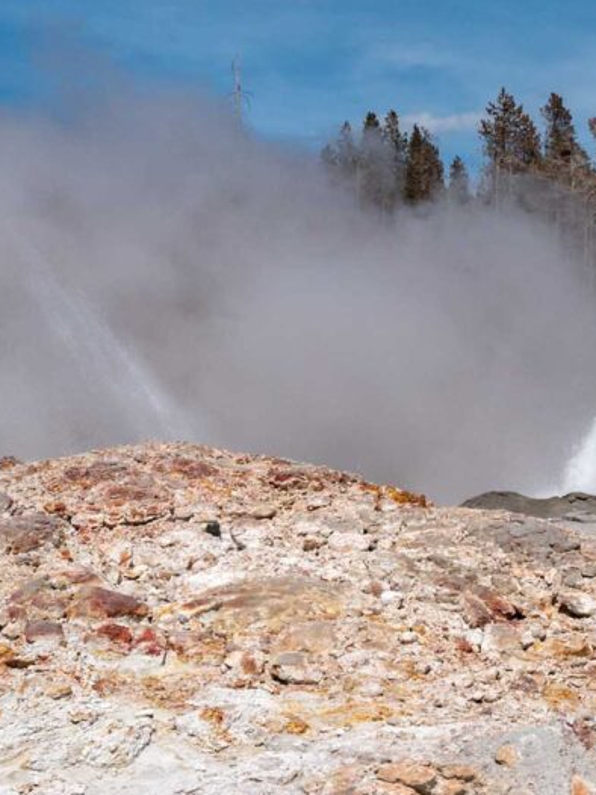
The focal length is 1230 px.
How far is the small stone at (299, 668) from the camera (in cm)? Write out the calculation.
Opposite edges: (270, 671), (321, 672)
True size ≈ 25.2 cm
Size in the image = √((321 - 270)² + (672 - 671)²) = 51 px
Distance = focal length · true size / size in the image = 1230 · 25.2 / 51 = 607.8 cm
